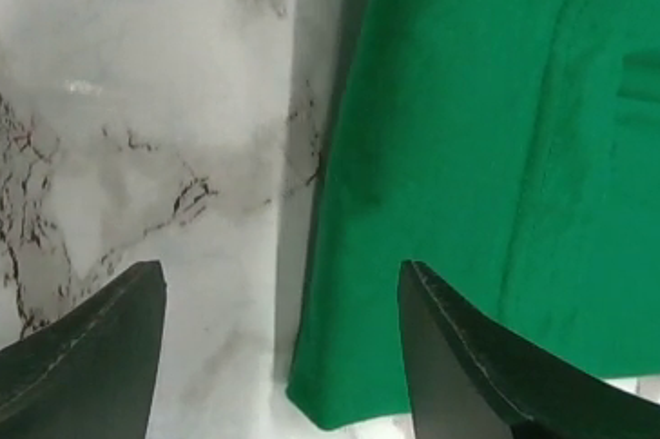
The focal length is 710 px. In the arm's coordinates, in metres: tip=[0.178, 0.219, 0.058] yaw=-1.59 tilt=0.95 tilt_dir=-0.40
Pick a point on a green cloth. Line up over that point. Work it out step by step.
Green cloth: at (599, 117)
Spot straight below the gripper: (204, 257)
Error right in the picture ≈ 0.119 m
Error up in the picture ≈ 0.039 m
Picture right, in the arm's axes = (cos(yaw), sin(yaw)) = (cos(-1.59), sin(-1.59)) = (-0.019, -1.000)
Picture up, in the arm's axes = (-sin(yaw), cos(yaw)) = (1.000, -0.019)
Move = error right · picture right + error up · picture up = 0.119 · (-0.019, -1.000) + 0.039 · (1.000, -0.019) = (0.037, -0.120) m
Target = tip + move = (0.178, 0.219) + (0.037, -0.120) = (0.215, 0.099) m
Distance to move = √(0.037² + (-0.120)²) = 0.126 m
Already lined up (within 0.02 m)? 0.126 ≥ 0.02, so no
